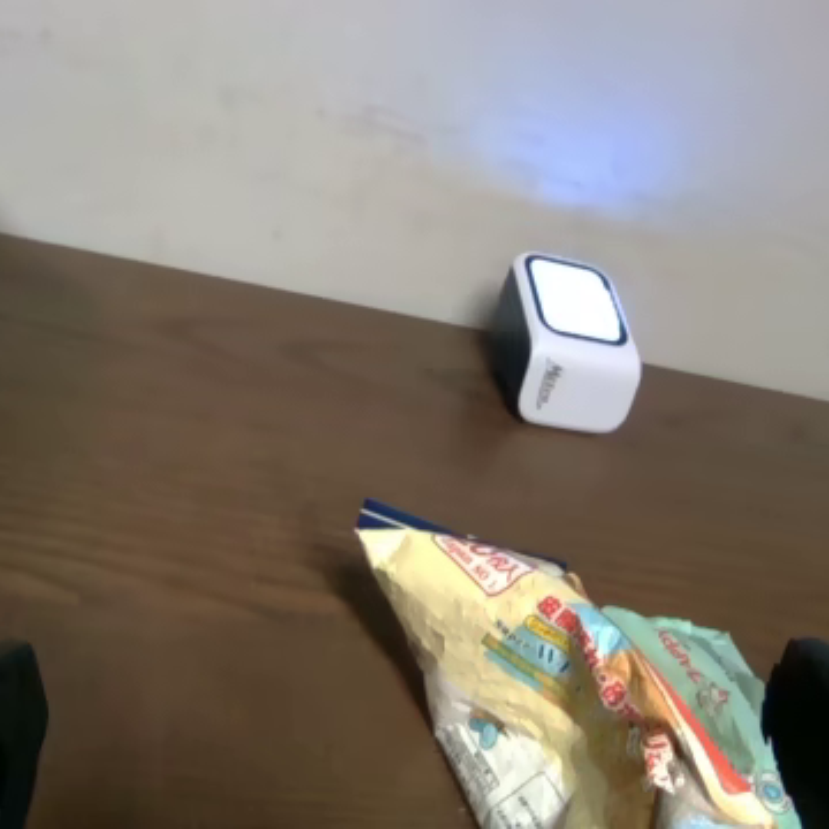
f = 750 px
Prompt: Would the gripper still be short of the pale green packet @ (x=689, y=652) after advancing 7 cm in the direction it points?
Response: Yes.

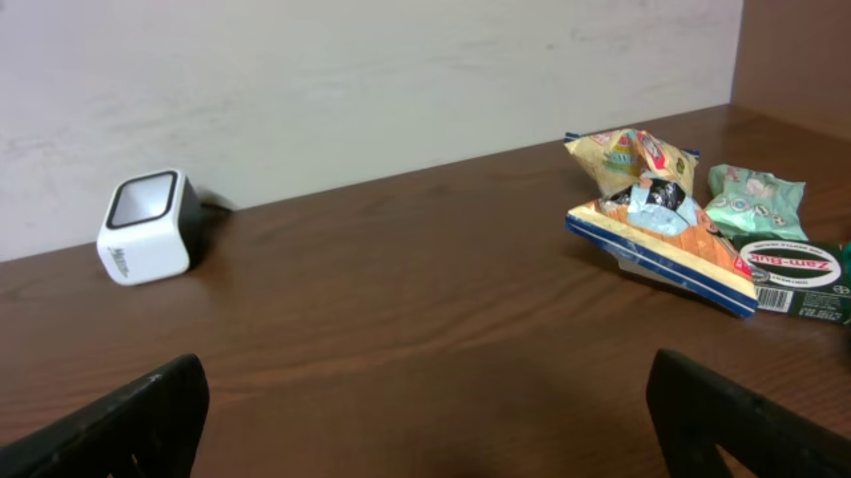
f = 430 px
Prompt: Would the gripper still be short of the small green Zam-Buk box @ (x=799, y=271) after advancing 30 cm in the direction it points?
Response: No.

